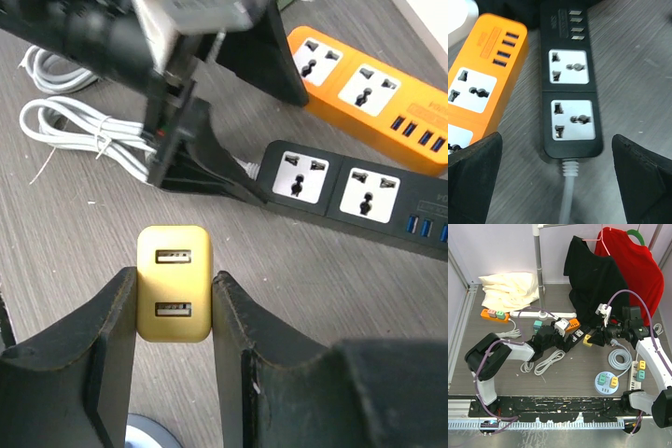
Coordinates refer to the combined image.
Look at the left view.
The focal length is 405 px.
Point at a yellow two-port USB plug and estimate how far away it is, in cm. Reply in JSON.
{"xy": [175, 279], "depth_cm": 13.5}
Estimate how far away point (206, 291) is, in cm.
13.5
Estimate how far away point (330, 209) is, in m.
0.29
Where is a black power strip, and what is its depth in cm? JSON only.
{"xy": [369, 201], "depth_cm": 28.6}
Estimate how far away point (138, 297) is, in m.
0.14
